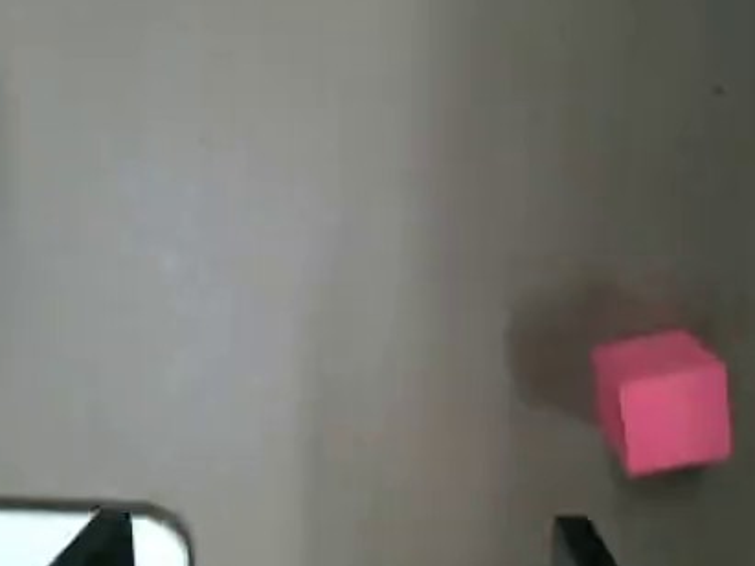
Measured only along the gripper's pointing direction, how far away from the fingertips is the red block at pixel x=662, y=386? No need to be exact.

25 cm

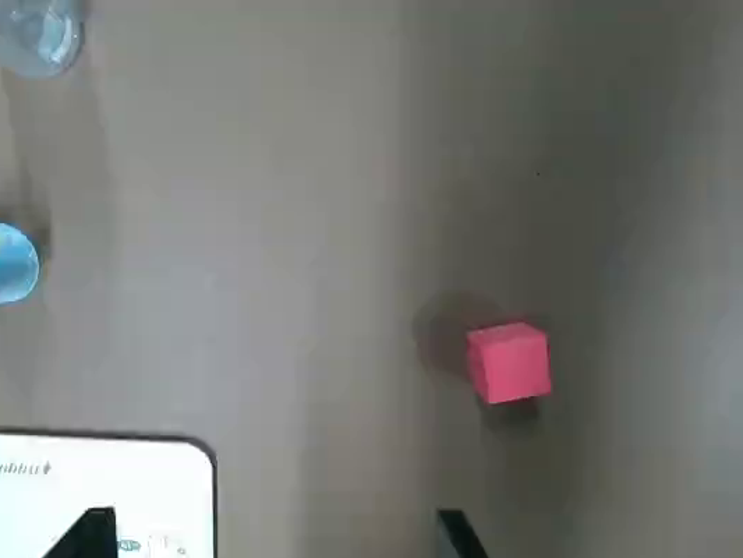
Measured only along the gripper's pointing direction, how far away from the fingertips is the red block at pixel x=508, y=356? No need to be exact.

36 cm

